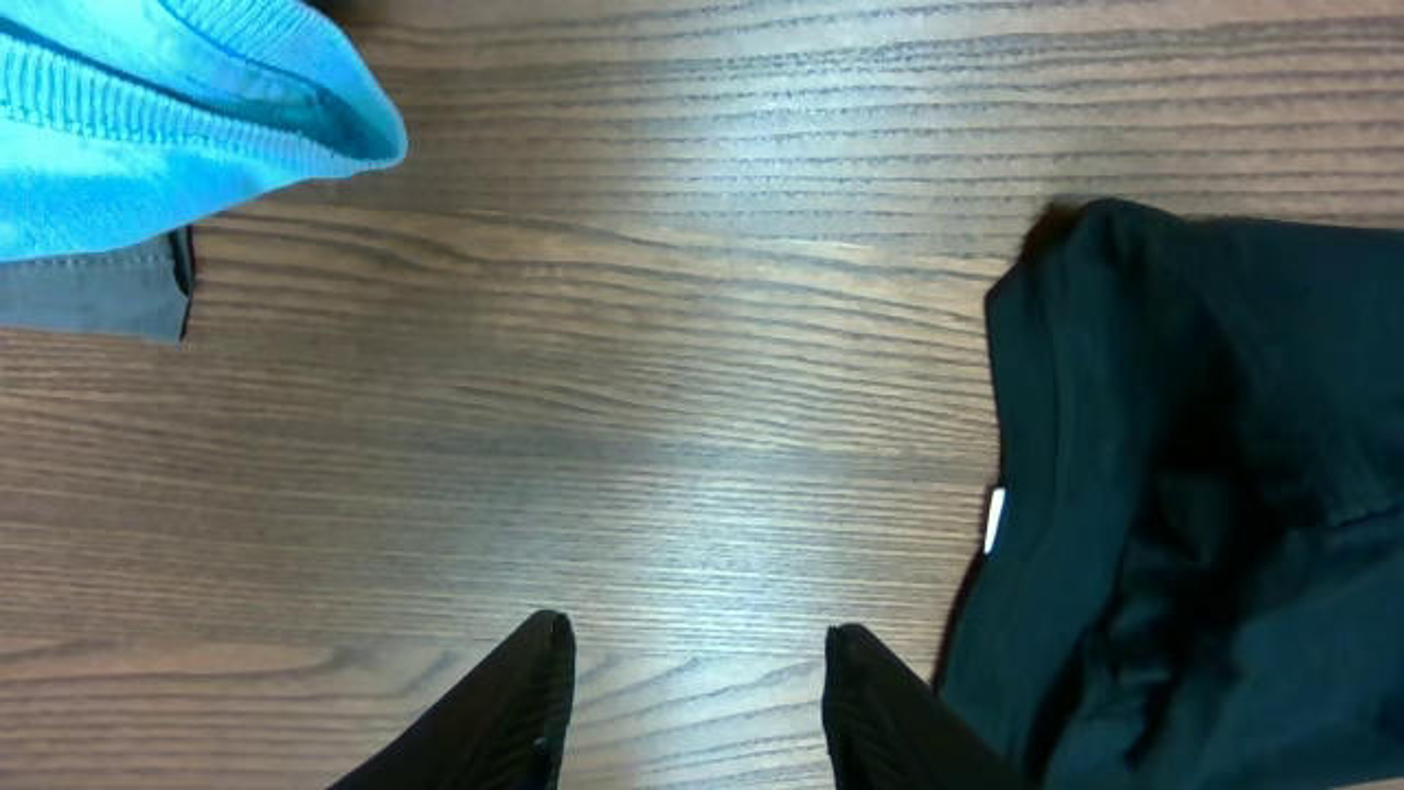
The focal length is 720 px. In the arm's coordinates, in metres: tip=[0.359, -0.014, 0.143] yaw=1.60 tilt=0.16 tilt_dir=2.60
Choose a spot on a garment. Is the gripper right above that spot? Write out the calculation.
Garment: pixel (115, 292)
Going straight down, the gripper lands at: (663, 356)
Error right in the image: about -0.159 m
Error up in the image: about 0.025 m
Image right, in the arm's axes = (cos(yaw), sin(yaw)) = (cos(1.60), sin(1.60)) = (-0.029, 1.000)
Image up, in the arm's axes = (-sin(yaw), cos(yaw)) = (-1.000, -0.029)
Move = error right * image right + error up * image up = -0.159 * (-0.029, 1.000) + 0.025 * (-1.000, -0.029) = (-0.020, -0.160) m
Target = tip + move = (0.359, -0.014) + (-0.020, -0.160) = (0.339, -0.174) m
Length of the move = sqrt((-0.020)^2 + (-0.160)^2) = 0.161 m
Lined up (within 0.02 m)? 0.161 >= 0.02, so no
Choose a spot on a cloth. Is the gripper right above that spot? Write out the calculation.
Cloth: pixel (1176, 655)
Going straight down, the gripper lands at: (663, 356)
Error right in the image: about 0.207 m
Error up in the image: about -0.127 m
Image right, in the arm's axes = (cos(yaw), sin(yaw)) = (cos(1.60), sin(1.60)) = (-0.029, 1.000)
Image up, in the arm's axes = (-sin(yaw), cos(yaw)) = (-1.000, -0.029)
Move = error right * image right + error up * image up = 0.207 * (-0.029, 1.000) + (-0.127) * (-1.000, -0.029) = (0.121, 0.211) m
Target = tip + move = (0.359, -0.014) + (0.121, 0.211) = (0.480, 0.197) m
Length of the move = sqrt(0.121^2 + 0.211^2) = 0.243 m
Lined up (within 0.02 m)? 0.243 >= 0.02, so no
